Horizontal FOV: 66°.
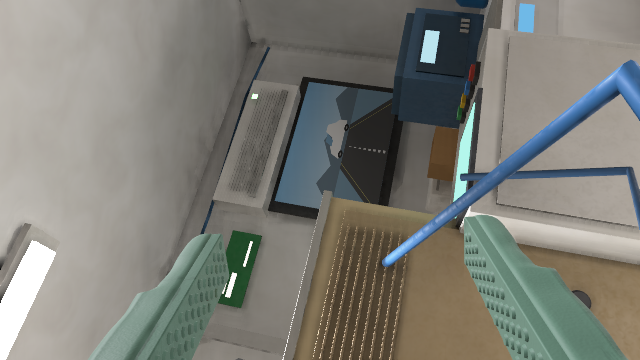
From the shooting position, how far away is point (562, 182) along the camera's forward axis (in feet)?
6.600

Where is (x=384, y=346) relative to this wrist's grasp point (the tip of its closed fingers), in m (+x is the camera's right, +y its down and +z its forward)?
(0.259, 0.667, 1.866)

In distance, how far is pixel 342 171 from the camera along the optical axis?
14.046 ft

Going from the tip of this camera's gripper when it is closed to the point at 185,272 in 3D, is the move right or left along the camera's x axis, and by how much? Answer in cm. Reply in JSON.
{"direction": "left", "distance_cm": 4.6}

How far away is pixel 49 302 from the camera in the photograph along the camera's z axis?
274.7cm

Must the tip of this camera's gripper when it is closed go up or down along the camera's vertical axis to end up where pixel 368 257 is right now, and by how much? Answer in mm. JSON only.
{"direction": "down", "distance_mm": 326}

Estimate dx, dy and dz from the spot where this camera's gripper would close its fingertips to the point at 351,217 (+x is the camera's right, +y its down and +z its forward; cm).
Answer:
(14.0, 15.3, 213.4)

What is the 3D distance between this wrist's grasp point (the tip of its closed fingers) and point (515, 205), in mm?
1980

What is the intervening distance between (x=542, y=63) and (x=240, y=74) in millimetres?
3346

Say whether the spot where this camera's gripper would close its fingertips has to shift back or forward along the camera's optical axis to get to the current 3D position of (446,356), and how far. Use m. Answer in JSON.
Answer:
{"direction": "forward", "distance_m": 1.830}

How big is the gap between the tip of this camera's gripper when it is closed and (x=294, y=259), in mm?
3988

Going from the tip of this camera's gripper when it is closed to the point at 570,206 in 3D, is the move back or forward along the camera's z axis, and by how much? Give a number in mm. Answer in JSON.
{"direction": "forward", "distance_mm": 1796}

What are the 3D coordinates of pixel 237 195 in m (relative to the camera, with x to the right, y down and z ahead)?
(-0.690, 0.130, 4.104)

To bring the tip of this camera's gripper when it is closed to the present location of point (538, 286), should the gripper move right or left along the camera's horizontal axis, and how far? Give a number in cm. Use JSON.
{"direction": "right", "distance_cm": 4.4}

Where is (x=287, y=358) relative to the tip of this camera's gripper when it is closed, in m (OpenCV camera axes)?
(-0.143, 0.719, 1.872)

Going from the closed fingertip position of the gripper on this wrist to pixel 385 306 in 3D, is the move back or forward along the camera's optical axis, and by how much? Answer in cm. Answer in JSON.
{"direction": "forward", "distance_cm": 193.9}

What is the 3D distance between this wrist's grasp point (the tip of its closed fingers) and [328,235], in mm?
2133

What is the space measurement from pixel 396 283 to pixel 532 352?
2106mm

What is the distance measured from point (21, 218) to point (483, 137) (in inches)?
88.62

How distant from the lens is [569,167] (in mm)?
2039
